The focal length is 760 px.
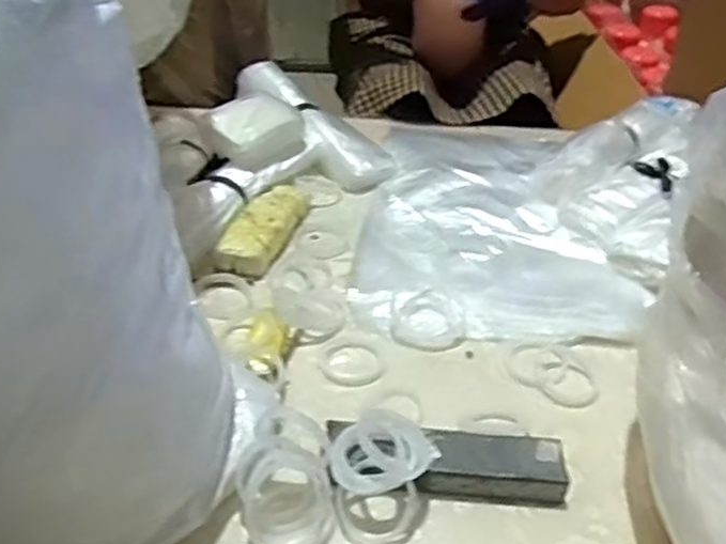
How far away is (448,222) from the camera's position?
0.891 meters

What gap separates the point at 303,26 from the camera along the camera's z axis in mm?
2590

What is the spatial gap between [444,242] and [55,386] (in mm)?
528

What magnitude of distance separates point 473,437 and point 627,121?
601mm

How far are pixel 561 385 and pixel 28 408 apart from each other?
0.476 m

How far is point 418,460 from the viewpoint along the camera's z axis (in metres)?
0.570

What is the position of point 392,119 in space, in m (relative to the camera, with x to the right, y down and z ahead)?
(0.044, -0.225, 1.111)

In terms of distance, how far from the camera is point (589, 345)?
74.4 centimetres

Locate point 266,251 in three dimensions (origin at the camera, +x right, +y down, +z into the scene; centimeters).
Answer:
(-10.3, -2.2, 81.9)

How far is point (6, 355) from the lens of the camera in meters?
0.351

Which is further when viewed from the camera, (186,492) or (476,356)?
(476,356)

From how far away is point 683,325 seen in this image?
583 mm

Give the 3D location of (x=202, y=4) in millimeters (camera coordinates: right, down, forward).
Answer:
(-231, -386, 1099)

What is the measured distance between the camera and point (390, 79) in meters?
1.123

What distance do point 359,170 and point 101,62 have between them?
61.5cm

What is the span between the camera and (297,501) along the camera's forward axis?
22.93 inches

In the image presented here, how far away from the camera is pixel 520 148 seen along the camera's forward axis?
1037 mm

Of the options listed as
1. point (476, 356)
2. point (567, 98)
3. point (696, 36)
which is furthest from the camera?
point (567, 98)

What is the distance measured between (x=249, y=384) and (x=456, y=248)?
312mm

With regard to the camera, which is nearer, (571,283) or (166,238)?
(166,238)

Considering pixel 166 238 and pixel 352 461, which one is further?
pixel 352 461

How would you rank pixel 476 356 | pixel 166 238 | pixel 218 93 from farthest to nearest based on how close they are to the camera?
pixel 218 93 > pixel 476 356 > pixel 166 238

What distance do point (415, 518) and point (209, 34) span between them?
0.814 m
